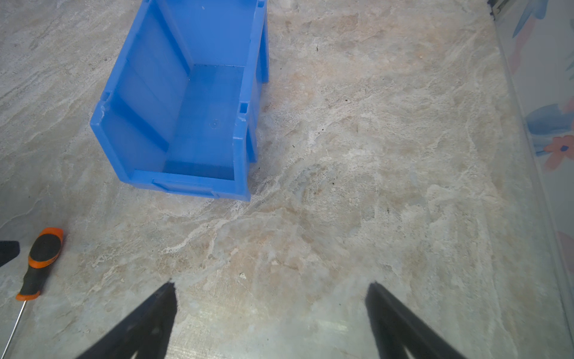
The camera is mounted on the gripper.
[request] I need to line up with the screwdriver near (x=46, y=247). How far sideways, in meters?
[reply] Left: 0.283 m.
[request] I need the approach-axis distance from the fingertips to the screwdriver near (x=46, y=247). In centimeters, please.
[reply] 13.1 cm.
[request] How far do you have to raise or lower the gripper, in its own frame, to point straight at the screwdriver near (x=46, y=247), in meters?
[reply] Down: 0.099 m.
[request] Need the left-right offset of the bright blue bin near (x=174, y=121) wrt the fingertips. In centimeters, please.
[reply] Left: 15.1 cm.
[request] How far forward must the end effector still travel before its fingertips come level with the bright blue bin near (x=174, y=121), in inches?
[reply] 10.2 in.
